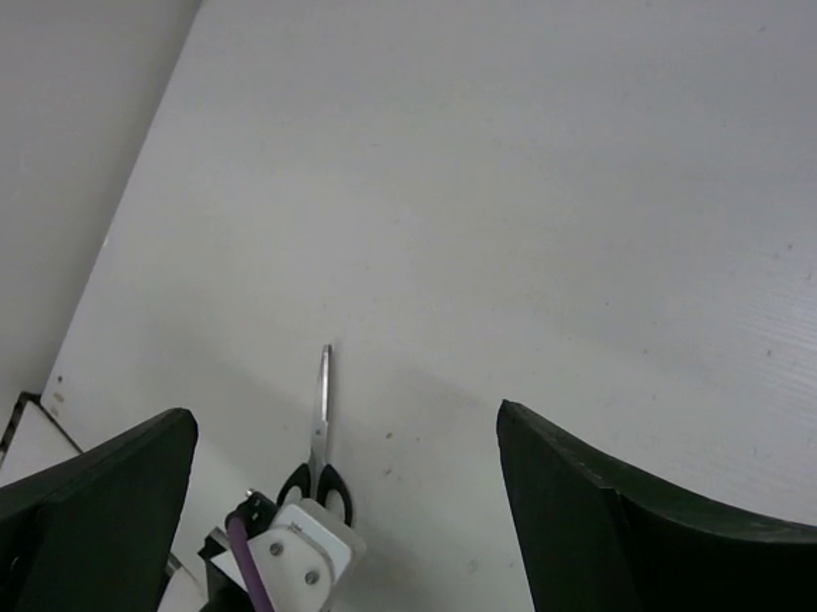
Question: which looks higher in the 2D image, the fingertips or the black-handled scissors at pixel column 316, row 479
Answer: the fingertips

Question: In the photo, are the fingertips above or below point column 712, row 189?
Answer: below

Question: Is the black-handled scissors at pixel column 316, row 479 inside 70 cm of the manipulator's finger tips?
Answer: yes

